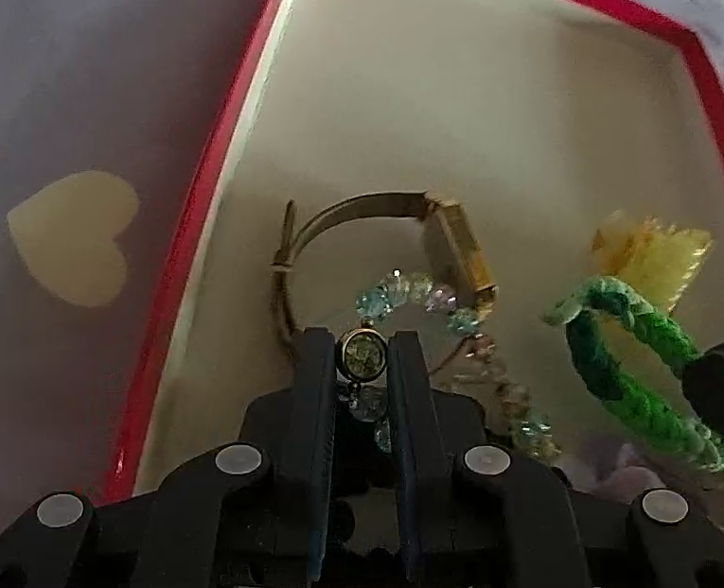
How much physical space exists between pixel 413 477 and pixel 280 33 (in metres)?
0.172

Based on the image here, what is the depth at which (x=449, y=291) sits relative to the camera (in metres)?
0.155

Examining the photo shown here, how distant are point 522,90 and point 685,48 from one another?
11.6cm

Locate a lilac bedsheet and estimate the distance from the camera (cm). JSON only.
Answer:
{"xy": [102, 33], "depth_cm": 16.9}

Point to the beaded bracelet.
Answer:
(443,336)

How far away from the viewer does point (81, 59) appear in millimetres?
164

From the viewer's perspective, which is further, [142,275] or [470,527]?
[142,275]

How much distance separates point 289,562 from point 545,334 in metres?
0.128

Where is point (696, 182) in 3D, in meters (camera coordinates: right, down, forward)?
(0.151, -0.045, 0.230)

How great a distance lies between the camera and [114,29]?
171 mm

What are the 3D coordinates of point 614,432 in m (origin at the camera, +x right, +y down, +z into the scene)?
(0.078, 0.046, 0.168)

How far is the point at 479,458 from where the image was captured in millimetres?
84

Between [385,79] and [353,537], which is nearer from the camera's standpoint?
[353,537]

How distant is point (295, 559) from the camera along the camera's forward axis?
71mm

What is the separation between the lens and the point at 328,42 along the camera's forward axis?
20.8 centimetres

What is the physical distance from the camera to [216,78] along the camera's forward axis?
6.99 inches

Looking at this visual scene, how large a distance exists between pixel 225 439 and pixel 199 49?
0.127 m

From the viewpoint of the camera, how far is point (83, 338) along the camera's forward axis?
134mm

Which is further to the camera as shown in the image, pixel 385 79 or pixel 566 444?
pixel 385 79
